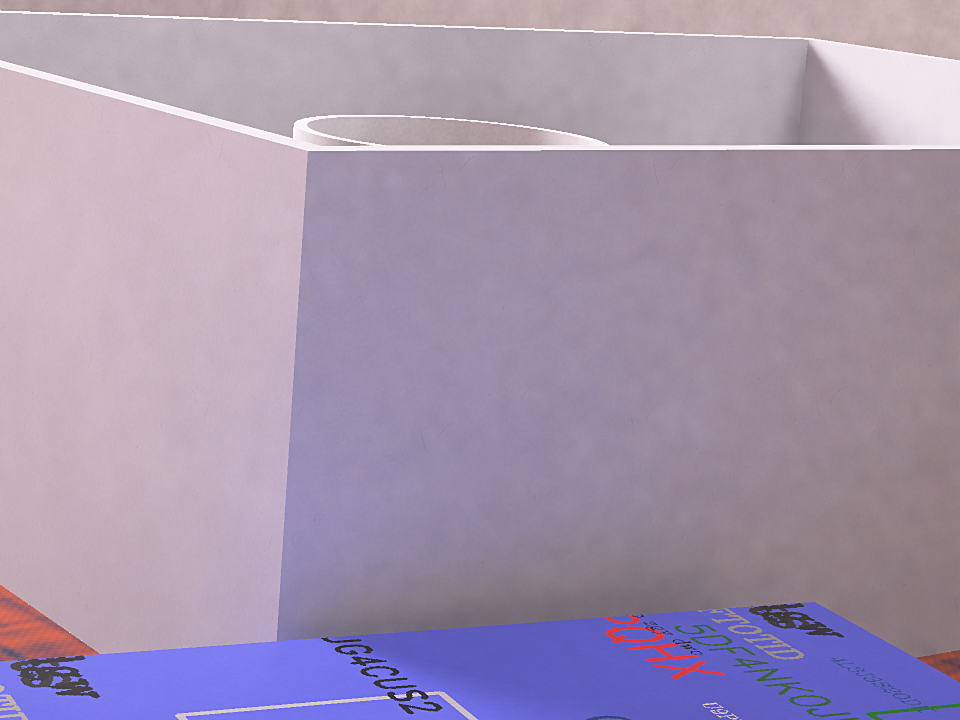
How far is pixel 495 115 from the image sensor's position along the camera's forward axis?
2.678 ft

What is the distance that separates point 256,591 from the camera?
457 mm

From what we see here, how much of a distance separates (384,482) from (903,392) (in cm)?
13.9

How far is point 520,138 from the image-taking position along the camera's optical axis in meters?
0.617

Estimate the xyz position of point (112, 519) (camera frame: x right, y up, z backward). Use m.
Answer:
(-0.078, -0.034, -0.507)

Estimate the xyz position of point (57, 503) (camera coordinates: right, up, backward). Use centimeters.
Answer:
(-9.4, -3.2, -52.9)

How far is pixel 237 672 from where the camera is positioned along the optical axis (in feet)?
1.383

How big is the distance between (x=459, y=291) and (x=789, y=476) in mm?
102

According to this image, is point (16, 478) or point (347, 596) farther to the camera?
point (16, 478)

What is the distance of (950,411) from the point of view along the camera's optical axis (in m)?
0.546

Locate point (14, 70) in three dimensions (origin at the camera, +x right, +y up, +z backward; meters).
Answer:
(-0.105, 0.065, -0.537)

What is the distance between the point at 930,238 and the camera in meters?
0.531

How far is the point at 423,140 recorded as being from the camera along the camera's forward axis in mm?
621

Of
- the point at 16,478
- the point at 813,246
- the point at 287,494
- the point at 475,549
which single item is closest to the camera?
the point at 287,494

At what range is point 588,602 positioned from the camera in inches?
19.49

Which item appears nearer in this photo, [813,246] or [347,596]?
[347,596]

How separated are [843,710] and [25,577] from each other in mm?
207

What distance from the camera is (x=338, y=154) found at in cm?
43.7

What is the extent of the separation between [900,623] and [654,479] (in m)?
0.089

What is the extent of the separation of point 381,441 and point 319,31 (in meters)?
0.338

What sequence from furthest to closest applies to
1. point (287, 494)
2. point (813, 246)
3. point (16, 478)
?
point (16, 478) → point (813, 246) → point (287, 494)

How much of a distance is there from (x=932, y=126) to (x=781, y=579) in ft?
1.163

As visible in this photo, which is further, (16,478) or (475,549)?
(16,478)
